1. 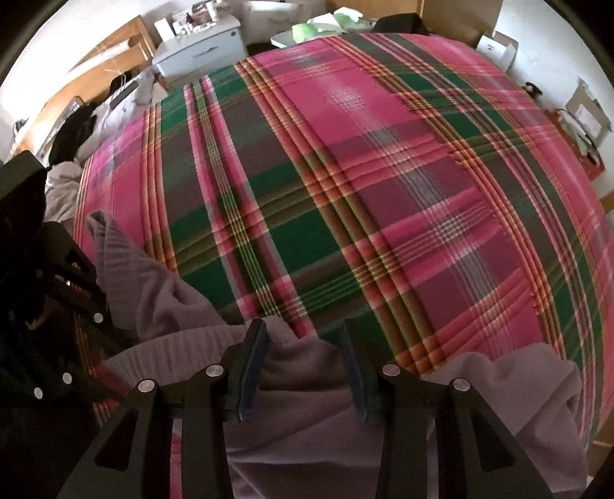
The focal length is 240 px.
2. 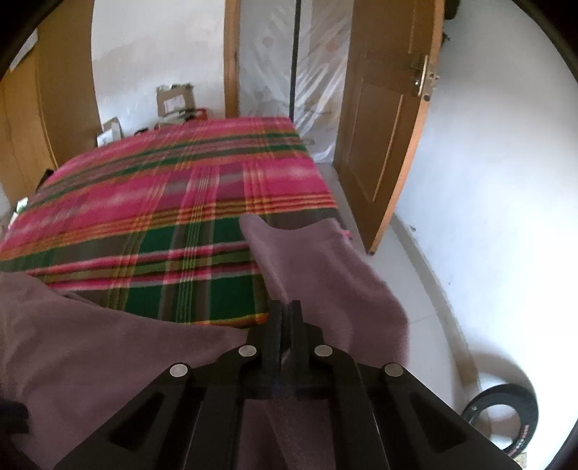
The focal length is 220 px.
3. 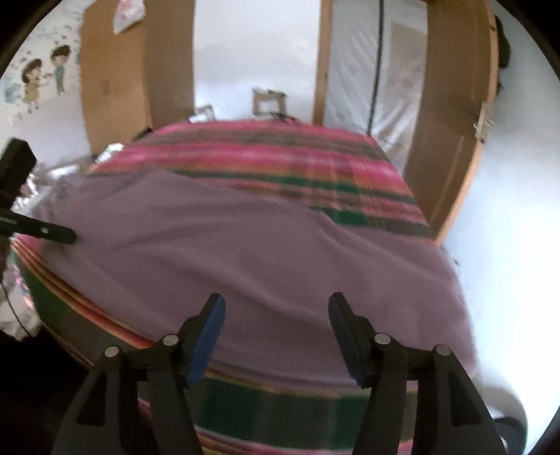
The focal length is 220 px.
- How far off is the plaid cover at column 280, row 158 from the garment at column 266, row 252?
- A string stretched from the garment at column 266, row 252 to the plaid cover at column 280, row 158 would measure 254 millimeters.
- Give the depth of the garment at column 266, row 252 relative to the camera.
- The photo places the garment at column 266, row 252 at a depth of 183 millimeters.
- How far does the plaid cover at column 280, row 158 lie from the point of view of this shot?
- From where the picture was taken, the plaid cover at column 280, row 158 is about 379 millimeters away.
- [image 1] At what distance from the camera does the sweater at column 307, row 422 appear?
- The sweater at column 307, row 422 sits 99 millimeters from the camera.
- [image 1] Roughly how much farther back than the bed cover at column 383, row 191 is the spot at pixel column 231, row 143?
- Behind the bed cover at column 383, row 191, at a greater camera distance, sits the spot at pixel column 231, row 143, by 28 millimeters.
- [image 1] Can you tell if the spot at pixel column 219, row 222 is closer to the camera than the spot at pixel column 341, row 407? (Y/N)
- N
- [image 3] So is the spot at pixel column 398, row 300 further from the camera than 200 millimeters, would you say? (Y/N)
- N
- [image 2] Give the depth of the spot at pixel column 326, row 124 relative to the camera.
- Looking through the camera, the spot at pixel column 326, row 124 is about 1593 millimeters away.
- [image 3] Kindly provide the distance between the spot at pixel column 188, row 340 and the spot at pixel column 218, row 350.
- The straight-line distance between the spot at pixel column 188, row 340 and the spot at pixel column 218, row 350 is 59 millimeters.
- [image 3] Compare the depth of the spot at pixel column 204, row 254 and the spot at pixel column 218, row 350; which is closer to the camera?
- Looking at the spot at pixel column 204, row 254 and the spot at pixel column 218, row 350, what sits nearer the lens is the spot at pixel column 218, row 350.
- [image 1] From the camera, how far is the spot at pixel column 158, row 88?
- The camera is separated from the spot at pixel column 158, row 88 by 699 millimeters.
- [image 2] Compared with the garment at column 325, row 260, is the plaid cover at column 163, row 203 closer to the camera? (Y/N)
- N
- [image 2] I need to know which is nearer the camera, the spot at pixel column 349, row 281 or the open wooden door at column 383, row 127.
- Of the spot at pixel column 349, row 281 and the open wooden door at column 383, row 127, the shallower in depth is the spot at pixel column 349, row 281.
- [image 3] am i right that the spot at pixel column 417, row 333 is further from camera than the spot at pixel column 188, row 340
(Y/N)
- Y
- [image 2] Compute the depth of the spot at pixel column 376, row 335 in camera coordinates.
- The distance from the camera to the spot at pixel column 376, row 335 comes out to 125 millimeters.
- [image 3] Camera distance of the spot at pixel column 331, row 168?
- The spot at pixel column 331, row 168 lies at roughly 354 millimeters from the camera.
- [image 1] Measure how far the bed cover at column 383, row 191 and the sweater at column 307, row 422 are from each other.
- The distance of the bed cover at column 383, row 191 from the sweater at column 307, row 422 is about 155 millimeters.
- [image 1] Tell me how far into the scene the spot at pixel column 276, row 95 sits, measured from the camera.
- The distance between the lens and the spot at pixel column 276, row 95 is 201 millimeters.
